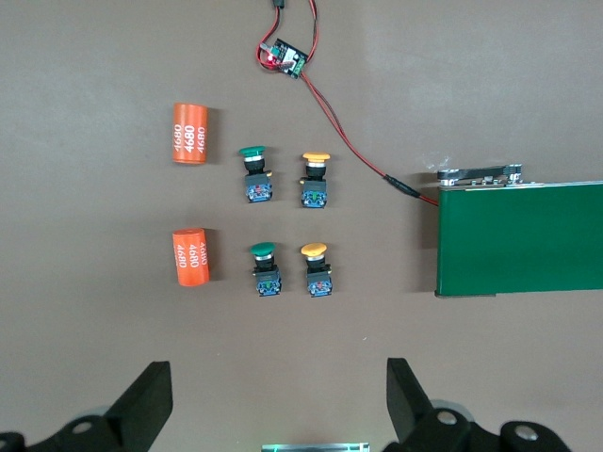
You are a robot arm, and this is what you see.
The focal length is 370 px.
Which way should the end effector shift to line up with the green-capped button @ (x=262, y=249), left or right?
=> left
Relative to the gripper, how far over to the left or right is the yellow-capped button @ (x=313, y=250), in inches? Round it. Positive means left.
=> -1
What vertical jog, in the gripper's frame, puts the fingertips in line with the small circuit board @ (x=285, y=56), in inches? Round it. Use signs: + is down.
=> -11
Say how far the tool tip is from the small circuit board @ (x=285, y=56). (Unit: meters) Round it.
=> 0.45
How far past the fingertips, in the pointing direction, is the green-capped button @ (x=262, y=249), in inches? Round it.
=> 15
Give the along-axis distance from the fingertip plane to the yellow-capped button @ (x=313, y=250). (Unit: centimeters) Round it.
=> 38
